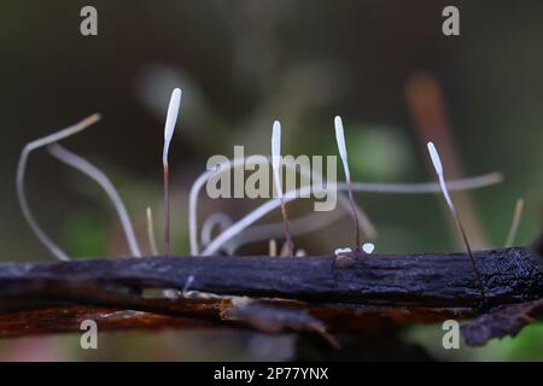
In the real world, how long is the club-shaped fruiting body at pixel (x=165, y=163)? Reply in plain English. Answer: The maximum extent of the club-shaped fruiting body at pixel (x=165, y=163) is roughly 0.6 inches.
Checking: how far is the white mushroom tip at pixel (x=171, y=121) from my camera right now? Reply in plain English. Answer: Relative to the camera, the white mushroom tip at pixel (x=171, y=121) sits at a depth of 4.5 inches.
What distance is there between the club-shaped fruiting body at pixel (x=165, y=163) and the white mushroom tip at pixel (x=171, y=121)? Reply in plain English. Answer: distance from the club-shaped fruiting body at pixel (x=165, y=163) to the white mushroom tip at pixel (x=171, y=121) is roughly 0.2 inches
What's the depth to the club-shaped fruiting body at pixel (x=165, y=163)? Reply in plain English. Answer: The distance from the camera to the club-shaped fruiting body at pixel (x=165, y=163) is 4.4 inches.
